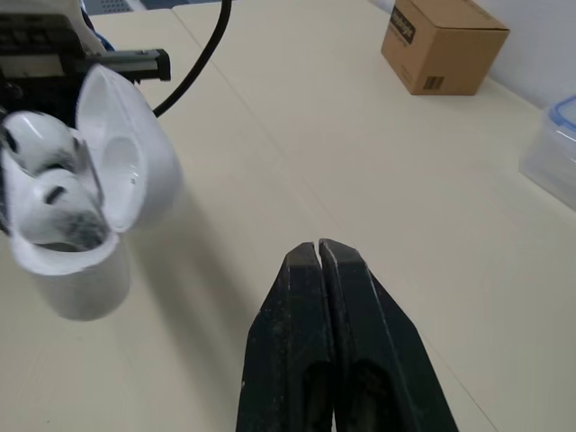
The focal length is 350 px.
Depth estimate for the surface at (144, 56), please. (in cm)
Close to 14.8 cm.
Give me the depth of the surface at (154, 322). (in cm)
Estimated at 25.1 cm.
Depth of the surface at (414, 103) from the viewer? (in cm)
About 49.5 cm.
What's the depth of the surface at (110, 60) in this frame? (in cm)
I'd say 14.4 cm.
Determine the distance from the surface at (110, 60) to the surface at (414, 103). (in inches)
Estimated: 17.4 in.
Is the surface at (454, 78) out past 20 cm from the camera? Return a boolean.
True
